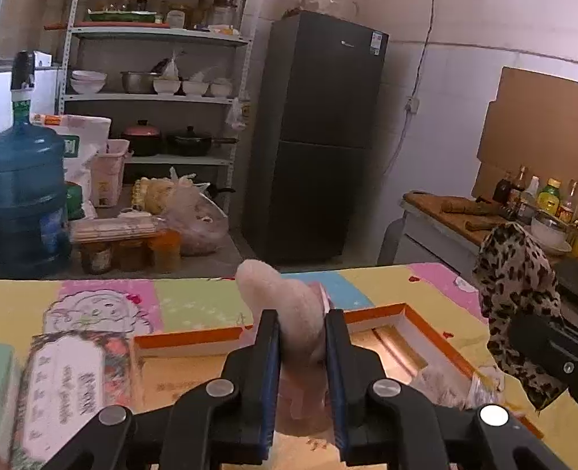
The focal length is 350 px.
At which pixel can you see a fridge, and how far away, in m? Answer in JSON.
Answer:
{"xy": [320, 139], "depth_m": 1.881}

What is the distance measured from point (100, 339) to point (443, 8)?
2145mm

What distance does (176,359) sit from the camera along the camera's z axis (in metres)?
0.293

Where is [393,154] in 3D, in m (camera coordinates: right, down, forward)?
(0.637, -0.490, 2.040)

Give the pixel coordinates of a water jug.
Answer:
(23,196)

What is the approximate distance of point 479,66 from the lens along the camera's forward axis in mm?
1413

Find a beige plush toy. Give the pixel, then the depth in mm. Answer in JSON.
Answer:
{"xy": [289, 305], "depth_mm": 114}

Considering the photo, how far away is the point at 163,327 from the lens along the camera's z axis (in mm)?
338

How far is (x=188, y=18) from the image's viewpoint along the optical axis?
1742 millimetres

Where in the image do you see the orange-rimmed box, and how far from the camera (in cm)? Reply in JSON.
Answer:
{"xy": [429, 334], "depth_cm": 35.1}

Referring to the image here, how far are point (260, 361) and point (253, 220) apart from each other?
2.098m

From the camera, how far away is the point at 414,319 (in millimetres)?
373

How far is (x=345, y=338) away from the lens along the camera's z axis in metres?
0.102

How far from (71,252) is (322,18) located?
1569 mm

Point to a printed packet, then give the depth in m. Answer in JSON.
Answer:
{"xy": [68, 391], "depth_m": 0.176}

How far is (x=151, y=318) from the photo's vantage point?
346 millimetres

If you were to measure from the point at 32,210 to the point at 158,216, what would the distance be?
1.218ft

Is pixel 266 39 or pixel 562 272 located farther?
pixel 266 39

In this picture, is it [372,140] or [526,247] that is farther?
[372,140]

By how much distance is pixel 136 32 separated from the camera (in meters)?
1.444

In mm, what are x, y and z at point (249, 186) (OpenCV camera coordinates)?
(-254, -312, 2230)
